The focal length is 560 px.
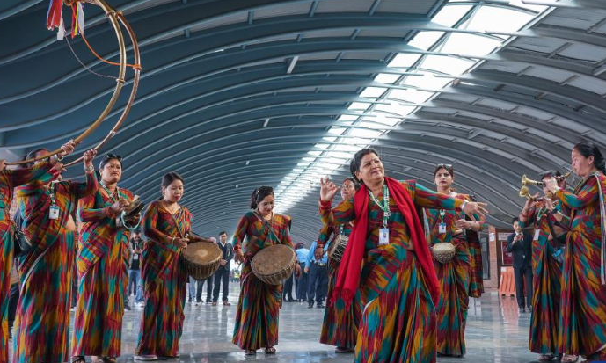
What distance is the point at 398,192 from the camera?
4.07 metres

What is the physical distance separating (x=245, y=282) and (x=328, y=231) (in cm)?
108

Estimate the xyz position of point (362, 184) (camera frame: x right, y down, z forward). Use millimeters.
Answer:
(466, 21, 4411)

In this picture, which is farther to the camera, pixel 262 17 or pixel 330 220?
pixel 262 17

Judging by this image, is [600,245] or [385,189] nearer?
[385,189]

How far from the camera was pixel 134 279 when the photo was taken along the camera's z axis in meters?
17.2

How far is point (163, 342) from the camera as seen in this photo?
5550mm

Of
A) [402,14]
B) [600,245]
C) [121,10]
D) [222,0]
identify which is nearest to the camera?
[600,245]

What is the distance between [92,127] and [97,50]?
8.07 m

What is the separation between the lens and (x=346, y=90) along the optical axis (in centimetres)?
2284

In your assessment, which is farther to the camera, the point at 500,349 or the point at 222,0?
the point at 222,0

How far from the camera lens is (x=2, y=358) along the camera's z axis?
163 inches

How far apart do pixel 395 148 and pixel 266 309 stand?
24.7 metres

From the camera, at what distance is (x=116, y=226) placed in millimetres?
5370

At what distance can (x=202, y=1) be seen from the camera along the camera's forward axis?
12.5 m

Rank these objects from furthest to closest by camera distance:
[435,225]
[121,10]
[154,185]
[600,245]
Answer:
1. [154,185]
2. [121,10]
3. [435,225]
4. [600,245]

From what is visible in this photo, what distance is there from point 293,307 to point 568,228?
10.7 metres

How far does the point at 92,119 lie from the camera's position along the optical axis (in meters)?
15.4

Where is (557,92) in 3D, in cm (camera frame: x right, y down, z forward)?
(882, -308, 1991)

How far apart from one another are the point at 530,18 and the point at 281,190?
31041mm

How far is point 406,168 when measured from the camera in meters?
35.1

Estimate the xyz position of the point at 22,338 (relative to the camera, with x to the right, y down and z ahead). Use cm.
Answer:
(-227, 127, 446)

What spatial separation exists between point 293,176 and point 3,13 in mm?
31960
